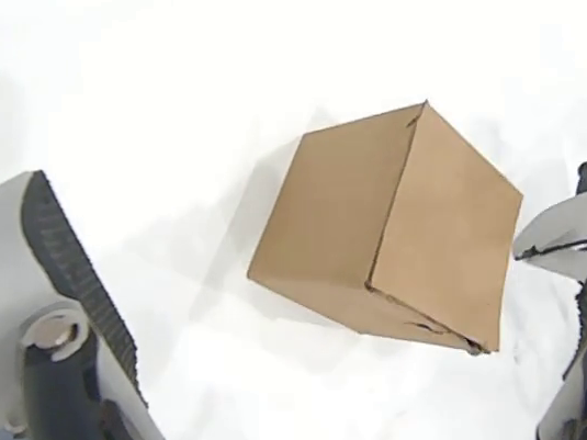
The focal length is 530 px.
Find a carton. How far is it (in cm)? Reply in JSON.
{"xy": [384, 227], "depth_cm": 19.2}
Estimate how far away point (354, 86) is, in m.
0.30
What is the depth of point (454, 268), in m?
0.21
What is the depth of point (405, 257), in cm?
19.7
